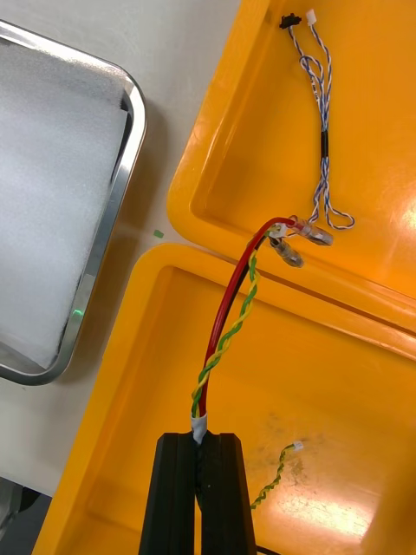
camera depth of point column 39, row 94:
26 cm.
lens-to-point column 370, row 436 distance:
30 cm.
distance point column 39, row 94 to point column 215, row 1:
15 cm.
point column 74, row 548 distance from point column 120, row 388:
17 cm.
